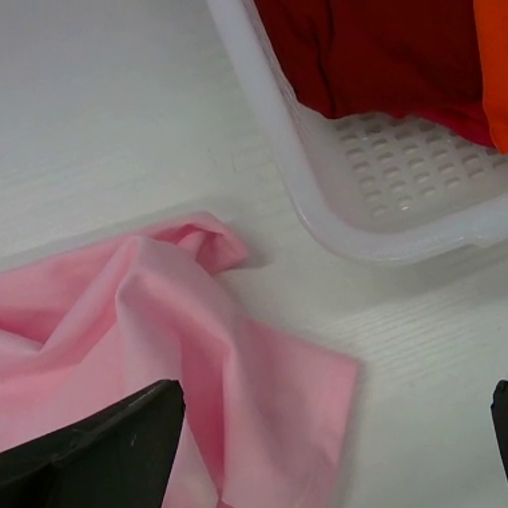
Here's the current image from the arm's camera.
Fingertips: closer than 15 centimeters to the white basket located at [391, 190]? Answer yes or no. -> No.
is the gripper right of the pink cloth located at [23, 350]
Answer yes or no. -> Yes.
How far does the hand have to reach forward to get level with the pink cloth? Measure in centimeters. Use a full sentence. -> The approach-axis offset between the TCP and the pink cloth is 7.9 centimeters.
